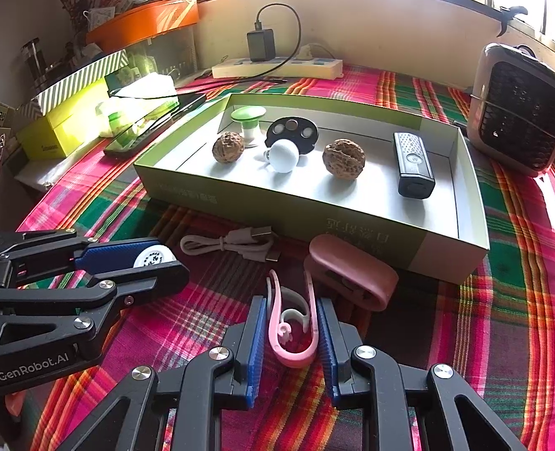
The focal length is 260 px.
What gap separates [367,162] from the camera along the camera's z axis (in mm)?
202

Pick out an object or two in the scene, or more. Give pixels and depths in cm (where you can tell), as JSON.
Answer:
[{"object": "power strip", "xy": [277, 67], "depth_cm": 40.1}, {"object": "pink case", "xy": [353, 270], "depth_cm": 11.4}, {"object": "shallow green box", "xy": [290, 209], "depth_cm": 13.6}, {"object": "pink earhook headset", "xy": [290, 330], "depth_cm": 10.4}, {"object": "white USB cable", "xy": [231, 245]}, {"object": "black remote", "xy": [413, 164], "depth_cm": 16.3}]

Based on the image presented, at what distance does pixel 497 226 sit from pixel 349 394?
180mm

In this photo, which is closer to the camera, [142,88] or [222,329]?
[222,329]

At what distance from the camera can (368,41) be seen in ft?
1.325

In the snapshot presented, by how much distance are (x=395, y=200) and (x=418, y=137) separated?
7.3 cm

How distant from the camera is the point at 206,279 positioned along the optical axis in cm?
14.5

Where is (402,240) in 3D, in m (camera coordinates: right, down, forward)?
(0.062, 0.007, 0.117)

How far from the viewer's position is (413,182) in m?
0.157

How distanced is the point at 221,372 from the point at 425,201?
0.566ft

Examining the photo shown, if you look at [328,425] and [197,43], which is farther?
[197,43]

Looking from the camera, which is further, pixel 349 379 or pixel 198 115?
pixel 198 115

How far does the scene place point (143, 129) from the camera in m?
0.338

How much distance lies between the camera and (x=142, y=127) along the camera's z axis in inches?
13.23

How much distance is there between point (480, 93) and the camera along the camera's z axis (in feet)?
0.580

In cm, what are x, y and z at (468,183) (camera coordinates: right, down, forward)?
(13.2, -3.1, 14.2)

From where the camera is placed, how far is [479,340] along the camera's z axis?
9.7cm

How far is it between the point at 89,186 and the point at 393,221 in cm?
30.8
